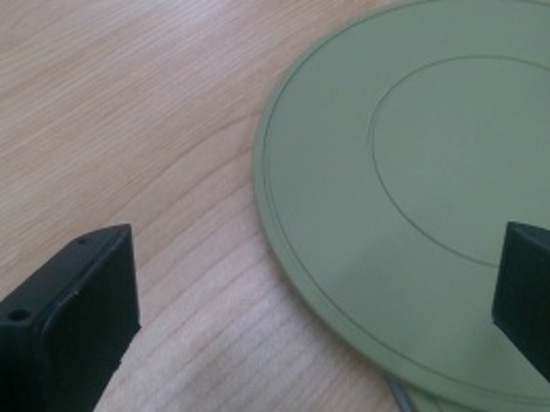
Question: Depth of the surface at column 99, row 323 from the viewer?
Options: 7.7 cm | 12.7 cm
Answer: 7.7 cm

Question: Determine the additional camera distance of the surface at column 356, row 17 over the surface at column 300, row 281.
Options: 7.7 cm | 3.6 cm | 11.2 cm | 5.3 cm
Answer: 5.3 cm

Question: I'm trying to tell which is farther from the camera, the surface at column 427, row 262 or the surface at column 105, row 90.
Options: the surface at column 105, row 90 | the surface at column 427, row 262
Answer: the surface at column 105, row 90

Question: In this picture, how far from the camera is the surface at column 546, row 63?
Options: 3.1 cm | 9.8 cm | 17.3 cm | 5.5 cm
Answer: 17.3 cm

